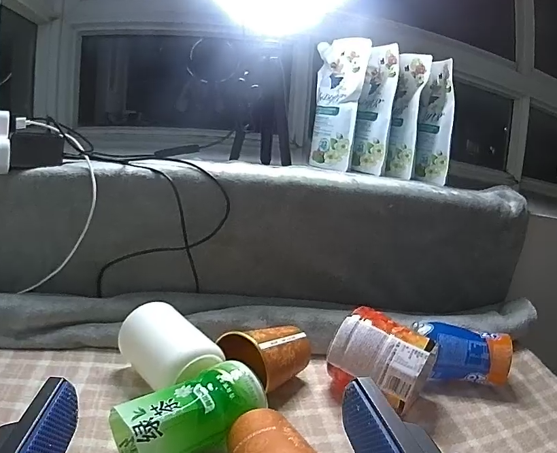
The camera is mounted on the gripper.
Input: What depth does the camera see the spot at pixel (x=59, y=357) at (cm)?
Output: 38.5 centimeters
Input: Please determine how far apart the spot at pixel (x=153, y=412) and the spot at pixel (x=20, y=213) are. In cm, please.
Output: 29.1 centimeters
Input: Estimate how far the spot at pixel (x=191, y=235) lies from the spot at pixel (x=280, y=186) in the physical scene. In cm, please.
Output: 11.3 centimeters
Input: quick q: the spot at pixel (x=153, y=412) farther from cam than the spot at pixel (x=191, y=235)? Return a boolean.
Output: False
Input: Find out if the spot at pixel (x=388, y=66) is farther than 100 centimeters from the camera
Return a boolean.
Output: False
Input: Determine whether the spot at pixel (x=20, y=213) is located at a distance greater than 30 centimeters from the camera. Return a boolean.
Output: True
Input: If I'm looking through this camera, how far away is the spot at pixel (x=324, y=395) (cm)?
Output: 39.8 centimeters
